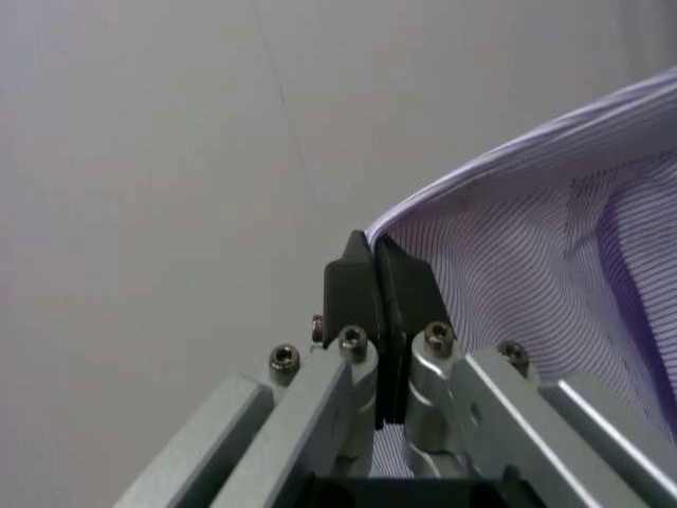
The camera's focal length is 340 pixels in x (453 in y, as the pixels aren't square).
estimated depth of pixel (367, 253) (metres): 0.14
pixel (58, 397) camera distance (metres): 0.36
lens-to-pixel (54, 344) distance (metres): 0.36
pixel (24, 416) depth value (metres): 0.34
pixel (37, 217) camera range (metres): 0.34
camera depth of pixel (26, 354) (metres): 0.35
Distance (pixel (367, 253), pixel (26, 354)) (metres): 0.39
